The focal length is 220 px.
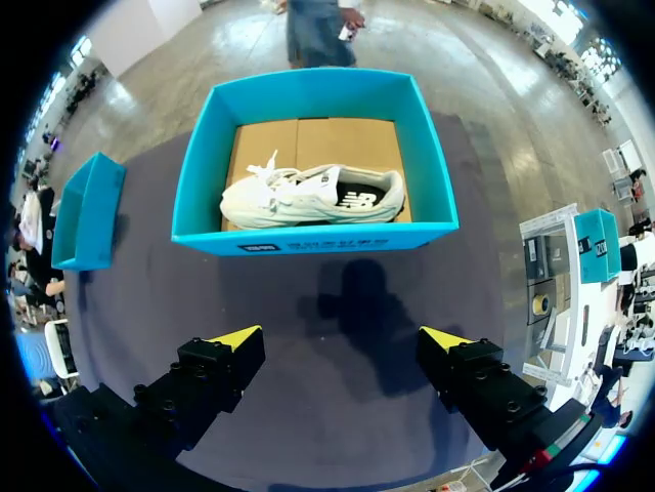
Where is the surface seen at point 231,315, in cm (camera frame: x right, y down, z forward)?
(-19.8, 11.3, 34.0)

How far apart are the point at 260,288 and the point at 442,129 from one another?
532mm

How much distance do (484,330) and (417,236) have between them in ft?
0.949

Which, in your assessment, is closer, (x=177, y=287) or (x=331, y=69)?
(x=331, y=69)

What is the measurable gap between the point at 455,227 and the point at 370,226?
11.0 cm

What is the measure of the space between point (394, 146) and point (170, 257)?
52.4 centimetres

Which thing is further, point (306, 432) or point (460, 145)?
point (460, 145)

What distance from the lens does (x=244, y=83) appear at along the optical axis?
26.8 cm

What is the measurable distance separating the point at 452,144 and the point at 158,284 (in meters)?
0.740

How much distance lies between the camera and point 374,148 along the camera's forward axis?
1.300 feet

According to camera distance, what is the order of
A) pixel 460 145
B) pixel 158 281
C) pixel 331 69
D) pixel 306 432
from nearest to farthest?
1. pixel 331 69
2. pixel 306 432
3. pixel 158 281
4. pixel 460 145

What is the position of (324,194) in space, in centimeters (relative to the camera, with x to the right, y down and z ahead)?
(-2.1, -7.0, 25.5)

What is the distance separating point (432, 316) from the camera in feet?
1.183

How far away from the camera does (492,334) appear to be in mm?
361

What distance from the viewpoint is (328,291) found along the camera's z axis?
0.357m

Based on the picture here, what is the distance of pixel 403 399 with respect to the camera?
334 millimetres

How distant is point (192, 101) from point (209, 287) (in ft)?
6.835

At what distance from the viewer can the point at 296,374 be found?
0.332 m

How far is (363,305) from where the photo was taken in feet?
1.170

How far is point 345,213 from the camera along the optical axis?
27.5 centimetres

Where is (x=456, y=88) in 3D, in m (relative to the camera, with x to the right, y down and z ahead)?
(1.138, -1.615, 1.444)

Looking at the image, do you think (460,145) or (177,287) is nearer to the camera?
(177,287)

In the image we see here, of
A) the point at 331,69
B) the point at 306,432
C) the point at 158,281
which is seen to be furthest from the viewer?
the point at 158,281
